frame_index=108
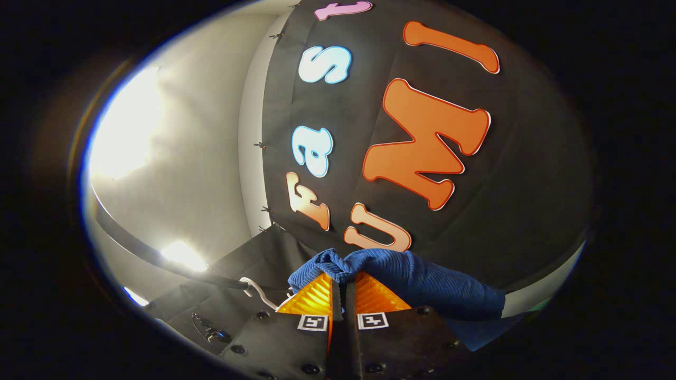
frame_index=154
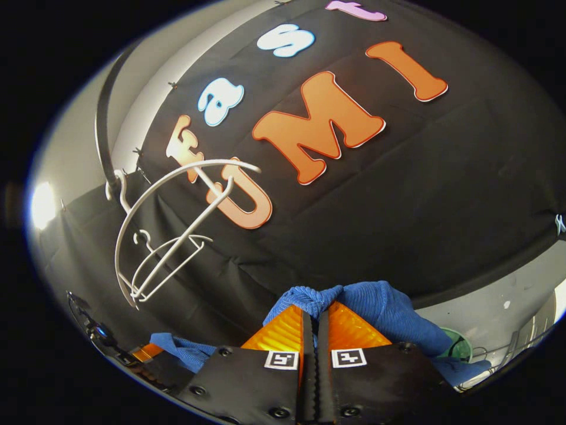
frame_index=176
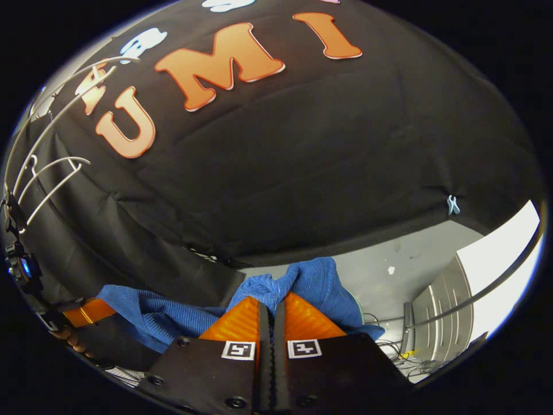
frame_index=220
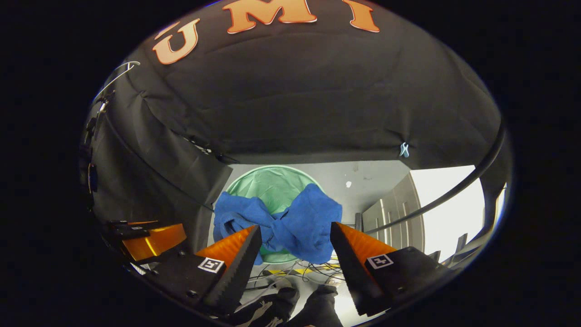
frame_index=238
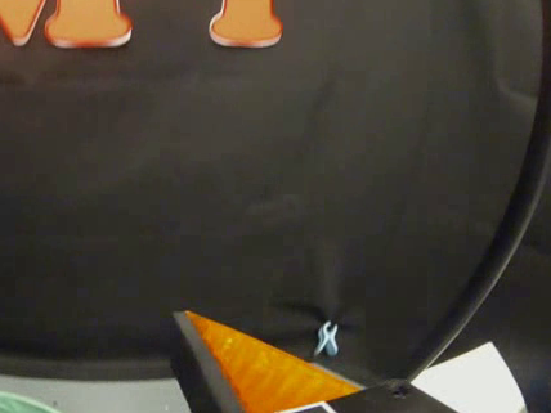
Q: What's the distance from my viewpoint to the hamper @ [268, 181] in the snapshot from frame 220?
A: 59.2 centimetres
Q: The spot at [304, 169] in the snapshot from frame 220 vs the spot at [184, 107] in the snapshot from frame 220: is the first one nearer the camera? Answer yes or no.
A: no
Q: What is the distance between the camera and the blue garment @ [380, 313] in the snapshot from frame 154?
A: 11.7 centimetres
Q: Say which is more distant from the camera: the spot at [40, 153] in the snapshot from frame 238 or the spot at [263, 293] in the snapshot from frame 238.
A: the spot at [263, 293] in the snapshot from frame 238
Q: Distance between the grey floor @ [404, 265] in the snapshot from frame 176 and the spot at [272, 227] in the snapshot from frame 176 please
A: 70.9 centimetres
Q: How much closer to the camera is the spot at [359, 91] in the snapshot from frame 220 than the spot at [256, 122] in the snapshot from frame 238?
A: 28.0 centimetres
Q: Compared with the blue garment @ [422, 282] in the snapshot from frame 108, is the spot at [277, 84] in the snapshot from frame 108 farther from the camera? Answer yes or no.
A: yes
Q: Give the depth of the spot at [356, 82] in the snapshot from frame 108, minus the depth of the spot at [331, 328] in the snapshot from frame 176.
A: 35.1 centimetres
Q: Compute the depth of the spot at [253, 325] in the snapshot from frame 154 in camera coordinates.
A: 91.8 centimetres
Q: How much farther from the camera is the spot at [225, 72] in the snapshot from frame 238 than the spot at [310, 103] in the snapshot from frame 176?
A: 24.2 centimetres
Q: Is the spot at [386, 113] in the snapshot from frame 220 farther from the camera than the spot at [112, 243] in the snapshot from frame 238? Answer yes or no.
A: no
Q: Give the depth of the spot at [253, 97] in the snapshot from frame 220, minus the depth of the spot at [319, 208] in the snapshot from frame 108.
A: -25.3 centimetres
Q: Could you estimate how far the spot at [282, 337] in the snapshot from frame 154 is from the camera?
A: 8.8 centimetres
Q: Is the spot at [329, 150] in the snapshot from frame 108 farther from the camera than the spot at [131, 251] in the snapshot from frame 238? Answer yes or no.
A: no
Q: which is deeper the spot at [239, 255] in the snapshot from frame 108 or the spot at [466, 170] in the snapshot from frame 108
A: the spot at [239, 255] in the snapshot from frame 108
